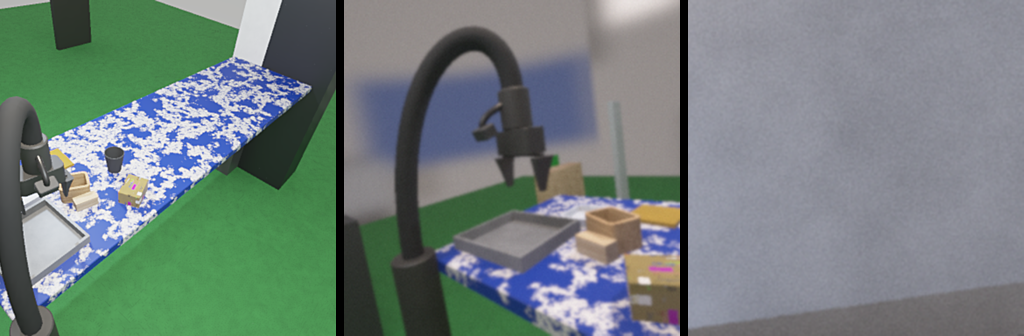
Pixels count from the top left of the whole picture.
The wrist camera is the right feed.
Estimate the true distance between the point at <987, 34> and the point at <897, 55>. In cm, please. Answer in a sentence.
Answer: That's roughly 2.2 cm.
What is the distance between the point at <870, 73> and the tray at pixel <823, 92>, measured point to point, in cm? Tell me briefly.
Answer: Approximately 1.2 cm.
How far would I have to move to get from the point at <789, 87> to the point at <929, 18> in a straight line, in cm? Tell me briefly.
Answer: Estimated: 3.7 cm.
